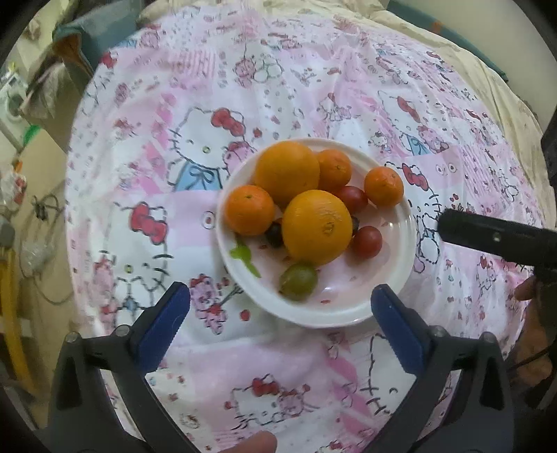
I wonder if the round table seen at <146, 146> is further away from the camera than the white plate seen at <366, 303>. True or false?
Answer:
true
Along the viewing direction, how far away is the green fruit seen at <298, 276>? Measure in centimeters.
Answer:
about 16.7 centimeters
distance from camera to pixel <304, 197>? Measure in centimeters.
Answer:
about 16.8 centimeters
